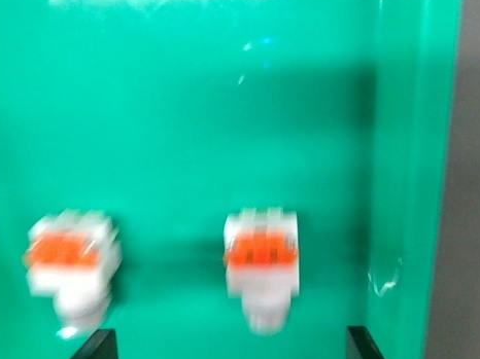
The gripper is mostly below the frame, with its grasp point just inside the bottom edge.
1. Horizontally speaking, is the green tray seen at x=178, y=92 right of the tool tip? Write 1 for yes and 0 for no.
0
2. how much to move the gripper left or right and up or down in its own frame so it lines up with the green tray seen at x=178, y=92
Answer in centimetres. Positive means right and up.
(-2.9, 11.4)
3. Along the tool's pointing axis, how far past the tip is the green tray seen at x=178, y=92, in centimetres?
4.4
